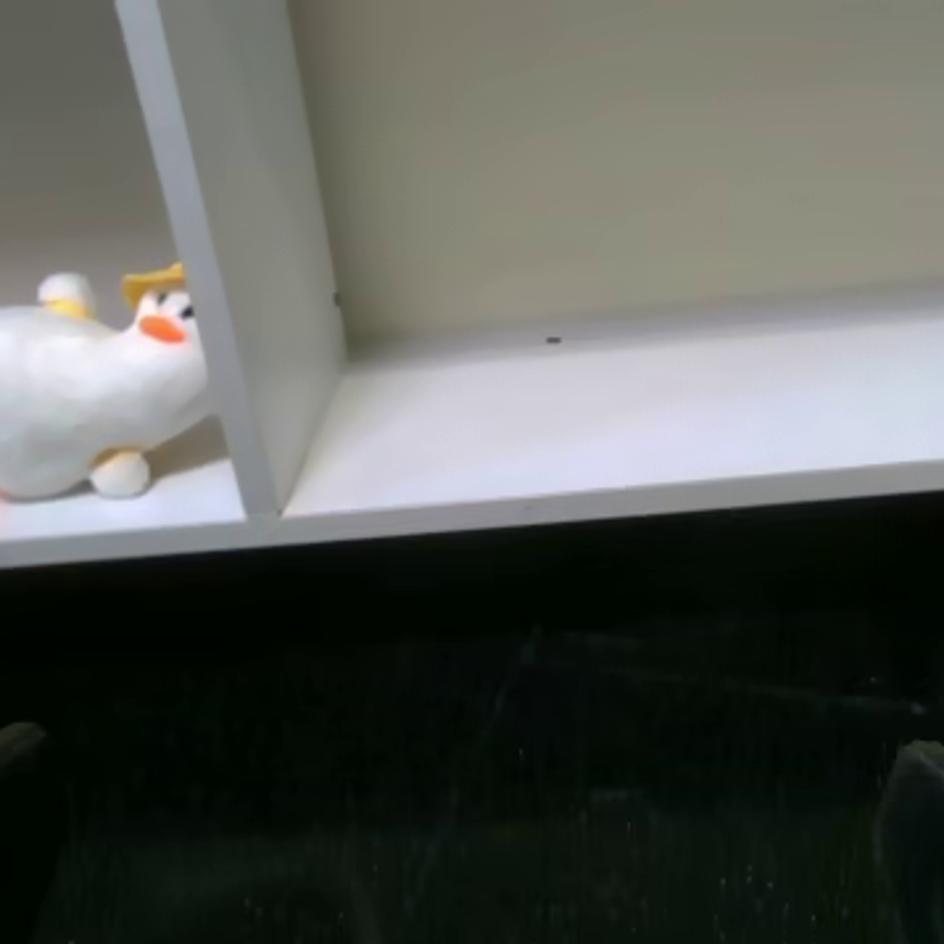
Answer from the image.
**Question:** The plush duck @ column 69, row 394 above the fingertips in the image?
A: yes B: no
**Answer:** A

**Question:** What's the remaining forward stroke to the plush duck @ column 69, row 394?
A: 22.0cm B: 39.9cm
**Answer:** A

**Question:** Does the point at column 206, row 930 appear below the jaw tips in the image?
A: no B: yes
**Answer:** B

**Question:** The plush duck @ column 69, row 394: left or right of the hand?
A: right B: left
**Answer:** B

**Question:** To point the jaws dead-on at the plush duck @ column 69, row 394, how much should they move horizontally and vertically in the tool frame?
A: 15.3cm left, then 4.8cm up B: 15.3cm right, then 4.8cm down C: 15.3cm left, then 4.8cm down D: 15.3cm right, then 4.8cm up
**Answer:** C

